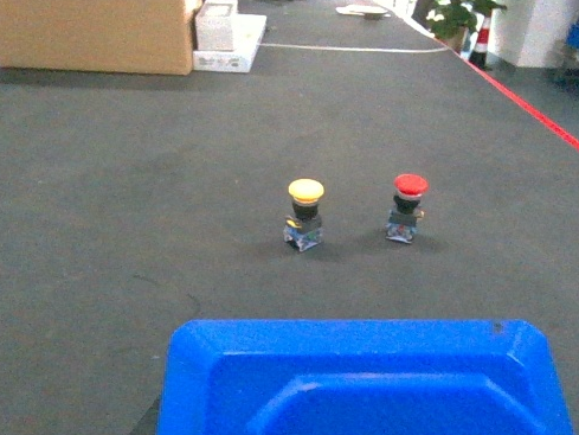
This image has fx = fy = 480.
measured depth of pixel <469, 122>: 98.7 centimeters.
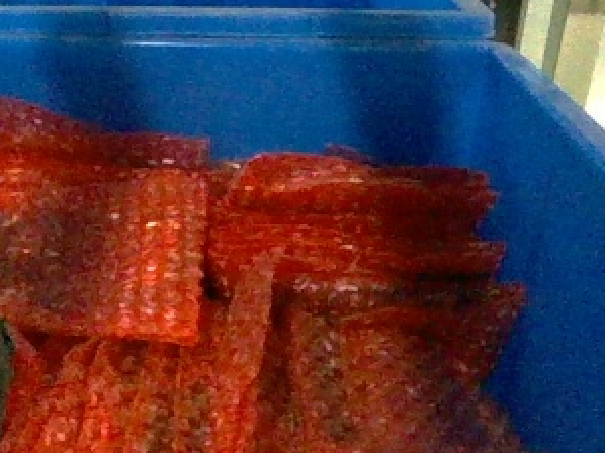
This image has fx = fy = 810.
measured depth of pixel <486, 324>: 40.2 centimeters.
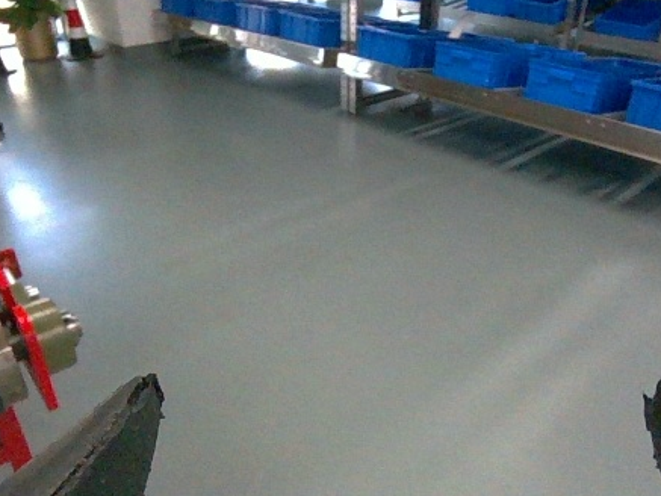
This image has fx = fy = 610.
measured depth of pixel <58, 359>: 51.1 centimeters.
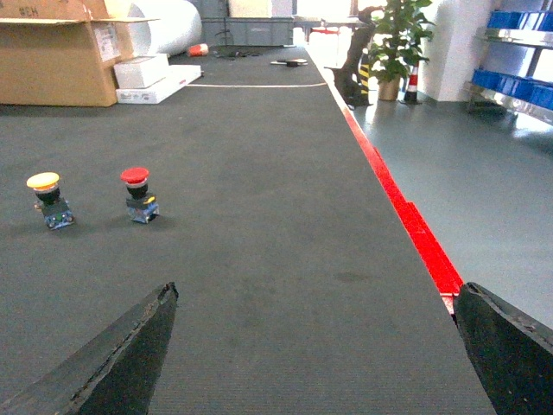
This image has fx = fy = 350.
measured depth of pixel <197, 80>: 149.8 centimeters.
